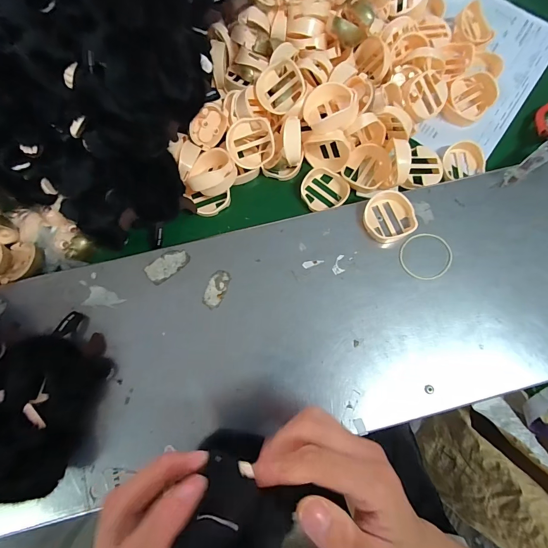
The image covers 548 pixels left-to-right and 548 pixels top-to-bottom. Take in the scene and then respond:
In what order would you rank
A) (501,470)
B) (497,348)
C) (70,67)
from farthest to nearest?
(501,470) → (497,348) → (70,67)

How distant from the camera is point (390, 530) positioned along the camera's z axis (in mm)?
193

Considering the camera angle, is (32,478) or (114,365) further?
(114,365)

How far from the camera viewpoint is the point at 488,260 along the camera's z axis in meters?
0.357

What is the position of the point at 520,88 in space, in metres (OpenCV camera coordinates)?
(0.345, -0.259, 0.451)

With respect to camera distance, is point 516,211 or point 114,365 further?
point 516,211

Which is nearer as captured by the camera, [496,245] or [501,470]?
[496,245]

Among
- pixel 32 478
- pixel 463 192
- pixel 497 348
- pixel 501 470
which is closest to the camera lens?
pixel 32 478

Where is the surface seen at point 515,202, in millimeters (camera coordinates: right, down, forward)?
(274, -81, 365)

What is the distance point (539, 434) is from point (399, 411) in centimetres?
47.9

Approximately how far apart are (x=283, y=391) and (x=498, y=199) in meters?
0.324

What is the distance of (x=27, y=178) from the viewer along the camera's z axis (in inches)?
13.65

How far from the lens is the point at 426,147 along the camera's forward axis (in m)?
0.428

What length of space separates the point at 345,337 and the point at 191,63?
0.319 meters

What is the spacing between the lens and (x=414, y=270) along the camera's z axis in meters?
0.356

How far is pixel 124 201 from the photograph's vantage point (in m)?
0.345

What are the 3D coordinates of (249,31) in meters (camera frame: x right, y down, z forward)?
(-0.030, -0.292, 0.388)

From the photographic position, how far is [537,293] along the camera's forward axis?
0.352 meters

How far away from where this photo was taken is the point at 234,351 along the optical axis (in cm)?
34.0

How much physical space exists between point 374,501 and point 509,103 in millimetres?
522

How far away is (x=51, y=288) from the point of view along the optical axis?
350 mm

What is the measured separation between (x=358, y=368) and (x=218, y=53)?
40.4 centimetres

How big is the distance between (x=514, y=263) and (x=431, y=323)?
11.9 centimetres
